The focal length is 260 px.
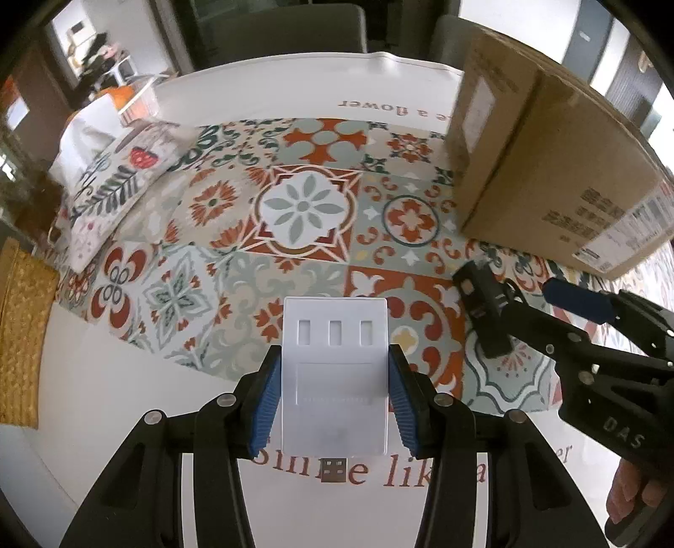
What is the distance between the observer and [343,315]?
11.4cm

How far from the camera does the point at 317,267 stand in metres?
0.195

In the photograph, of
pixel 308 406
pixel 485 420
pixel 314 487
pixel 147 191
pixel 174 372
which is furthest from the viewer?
pixel 147 191

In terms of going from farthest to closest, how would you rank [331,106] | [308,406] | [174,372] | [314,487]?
1. [331,106]
2. [174,372]
3. [314,487]
4. [308,406]

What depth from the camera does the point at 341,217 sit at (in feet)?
0.691

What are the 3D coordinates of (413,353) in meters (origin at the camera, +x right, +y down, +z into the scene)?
(0.055, 0.046, 0.169)

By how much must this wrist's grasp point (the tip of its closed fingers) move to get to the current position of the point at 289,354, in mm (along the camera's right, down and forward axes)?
(-19, -6, -23)

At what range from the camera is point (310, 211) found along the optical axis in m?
0.214

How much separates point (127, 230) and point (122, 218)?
0.029 m

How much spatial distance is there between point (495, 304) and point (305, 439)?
0.463ft

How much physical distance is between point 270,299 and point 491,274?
161mm

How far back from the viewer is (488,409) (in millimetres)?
150

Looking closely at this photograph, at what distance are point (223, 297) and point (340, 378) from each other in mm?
126

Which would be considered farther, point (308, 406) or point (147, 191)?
point (147, 191)

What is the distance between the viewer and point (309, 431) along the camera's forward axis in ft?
0.316

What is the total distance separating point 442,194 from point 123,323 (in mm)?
328

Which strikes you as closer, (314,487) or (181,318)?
(314,487)

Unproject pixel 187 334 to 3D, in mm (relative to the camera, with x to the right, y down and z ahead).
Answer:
(-117, 38, 180)

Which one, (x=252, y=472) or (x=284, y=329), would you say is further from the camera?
(x=252, y=472)

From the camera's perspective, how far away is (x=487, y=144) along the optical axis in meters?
0.132

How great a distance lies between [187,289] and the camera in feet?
0.635

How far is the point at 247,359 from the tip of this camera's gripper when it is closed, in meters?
0.076

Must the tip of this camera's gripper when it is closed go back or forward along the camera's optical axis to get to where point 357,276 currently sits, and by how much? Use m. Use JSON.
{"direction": "forward", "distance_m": 0.061}

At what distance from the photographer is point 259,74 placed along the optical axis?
342 millimetres

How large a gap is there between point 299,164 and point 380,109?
0.145 m

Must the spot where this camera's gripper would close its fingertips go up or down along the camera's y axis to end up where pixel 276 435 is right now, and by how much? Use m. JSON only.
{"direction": "down", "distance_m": 0.066}

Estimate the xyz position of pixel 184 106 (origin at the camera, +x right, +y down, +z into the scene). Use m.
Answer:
(-0.269, -0.324, 0.323)
